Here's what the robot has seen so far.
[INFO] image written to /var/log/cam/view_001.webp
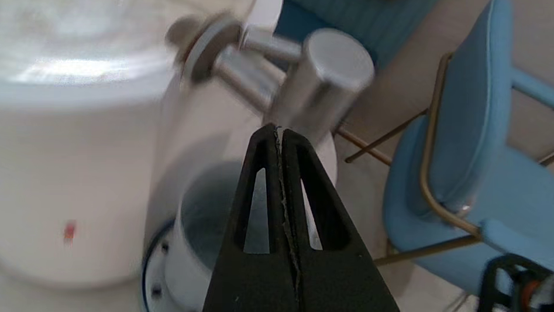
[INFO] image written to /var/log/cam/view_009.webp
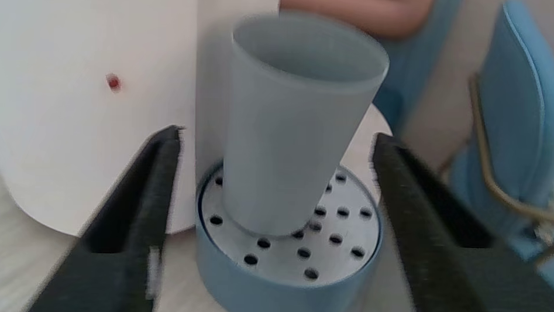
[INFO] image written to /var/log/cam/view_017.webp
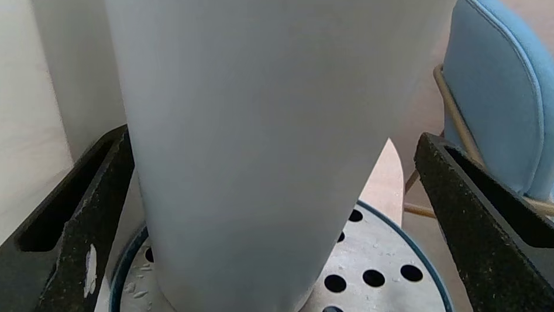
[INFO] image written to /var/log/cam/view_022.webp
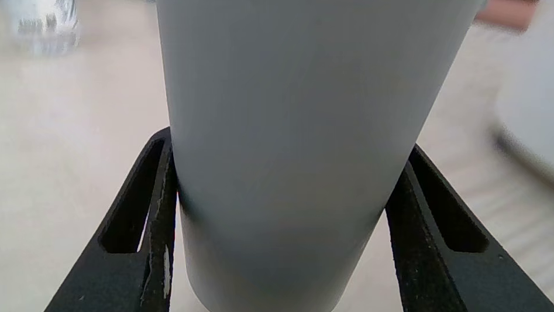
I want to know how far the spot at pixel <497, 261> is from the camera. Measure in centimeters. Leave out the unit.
8.6
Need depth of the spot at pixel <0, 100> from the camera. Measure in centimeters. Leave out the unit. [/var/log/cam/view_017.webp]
9.0
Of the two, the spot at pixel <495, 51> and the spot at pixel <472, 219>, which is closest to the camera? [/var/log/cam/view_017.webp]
spot at pixel <472, 219>
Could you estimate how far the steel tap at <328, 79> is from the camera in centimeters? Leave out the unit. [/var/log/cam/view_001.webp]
13.3
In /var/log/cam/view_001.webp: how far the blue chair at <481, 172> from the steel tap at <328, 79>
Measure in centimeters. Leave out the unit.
60.0
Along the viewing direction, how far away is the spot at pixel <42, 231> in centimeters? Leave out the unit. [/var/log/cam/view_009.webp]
27.4
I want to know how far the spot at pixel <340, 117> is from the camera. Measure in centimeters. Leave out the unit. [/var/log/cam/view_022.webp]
8.0
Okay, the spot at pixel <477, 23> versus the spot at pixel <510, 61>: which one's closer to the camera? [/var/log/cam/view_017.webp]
spot at pixel <510, 61>
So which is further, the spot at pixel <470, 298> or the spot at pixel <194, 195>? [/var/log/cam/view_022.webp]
spot at pixel <194, 195>
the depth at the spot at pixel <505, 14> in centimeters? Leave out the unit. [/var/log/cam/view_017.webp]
61.1
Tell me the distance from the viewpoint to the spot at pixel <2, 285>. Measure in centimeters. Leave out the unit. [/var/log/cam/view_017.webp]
6.7
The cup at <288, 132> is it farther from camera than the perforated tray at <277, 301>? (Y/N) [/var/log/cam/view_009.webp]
N.
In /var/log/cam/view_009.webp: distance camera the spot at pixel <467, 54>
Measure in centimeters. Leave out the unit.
111.0
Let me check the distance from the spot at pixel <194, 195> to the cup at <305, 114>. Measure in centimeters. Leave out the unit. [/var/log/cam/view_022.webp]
4.5
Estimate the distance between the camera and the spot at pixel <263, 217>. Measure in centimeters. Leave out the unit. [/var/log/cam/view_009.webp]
23.5
